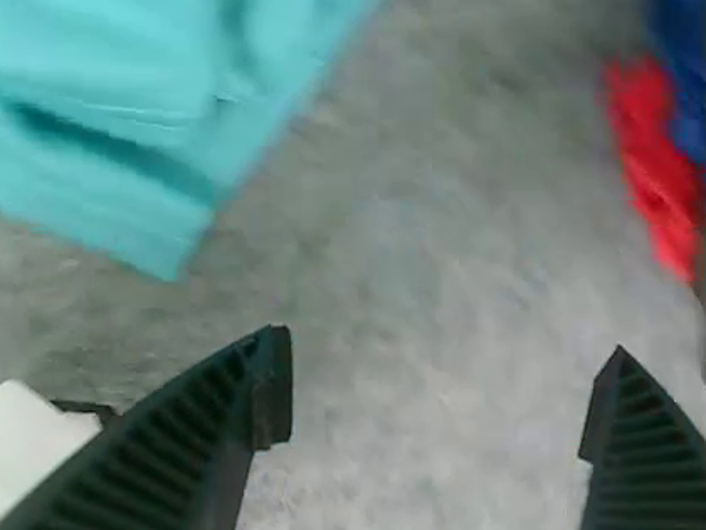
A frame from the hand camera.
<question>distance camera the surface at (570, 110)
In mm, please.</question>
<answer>roughly 237 millimetres</answer>
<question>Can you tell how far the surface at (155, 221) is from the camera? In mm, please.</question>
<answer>roughly 215 millimetres</answer>
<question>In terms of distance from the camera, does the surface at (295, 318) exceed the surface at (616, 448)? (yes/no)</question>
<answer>yes</answer>
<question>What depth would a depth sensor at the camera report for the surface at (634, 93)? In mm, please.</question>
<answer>roughly 223 millimetres</answer>
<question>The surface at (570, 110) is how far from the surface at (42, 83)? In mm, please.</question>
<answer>roughly 156 millimetres</answer>
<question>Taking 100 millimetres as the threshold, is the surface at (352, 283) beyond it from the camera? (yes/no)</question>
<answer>yes</answer>
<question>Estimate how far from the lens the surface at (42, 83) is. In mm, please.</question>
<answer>roughly 204 millimetres</answer>
